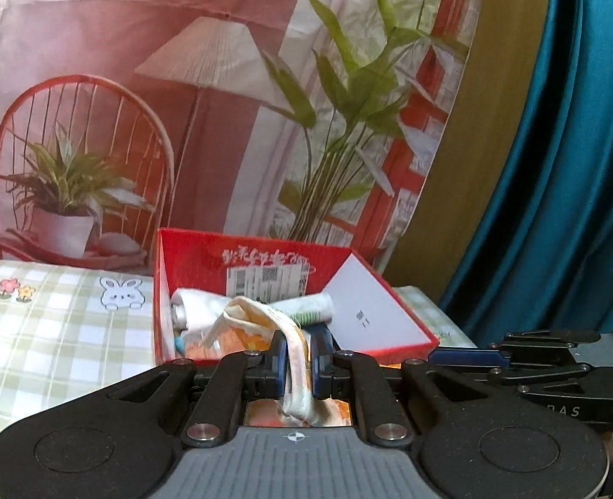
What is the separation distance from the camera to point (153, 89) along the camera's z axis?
16.25 inches

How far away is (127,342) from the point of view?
1.126 ft

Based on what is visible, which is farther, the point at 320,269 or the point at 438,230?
the point at 438,230

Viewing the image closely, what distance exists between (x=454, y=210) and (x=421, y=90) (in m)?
0.319

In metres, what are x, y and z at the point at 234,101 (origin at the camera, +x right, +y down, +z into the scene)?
(-0.114, -0.241, 0.468)

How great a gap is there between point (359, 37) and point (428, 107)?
0.661 feet

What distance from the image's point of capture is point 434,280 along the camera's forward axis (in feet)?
2.721

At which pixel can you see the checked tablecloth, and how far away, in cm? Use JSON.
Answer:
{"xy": [60, 324], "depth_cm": 31.6}

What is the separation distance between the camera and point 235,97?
1.525 feet

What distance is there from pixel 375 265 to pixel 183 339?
485 millimetres

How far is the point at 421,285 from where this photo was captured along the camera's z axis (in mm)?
825

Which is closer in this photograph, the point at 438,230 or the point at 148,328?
the point at 148,328

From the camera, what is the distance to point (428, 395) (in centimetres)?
7.2

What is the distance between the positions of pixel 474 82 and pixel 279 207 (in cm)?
53.4

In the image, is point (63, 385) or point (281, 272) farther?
point (281, 272)

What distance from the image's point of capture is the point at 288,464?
50 mm

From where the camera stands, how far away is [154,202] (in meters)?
0.506

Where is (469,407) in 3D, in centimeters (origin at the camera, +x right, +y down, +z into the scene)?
(4.0, 3.8, 6.3)
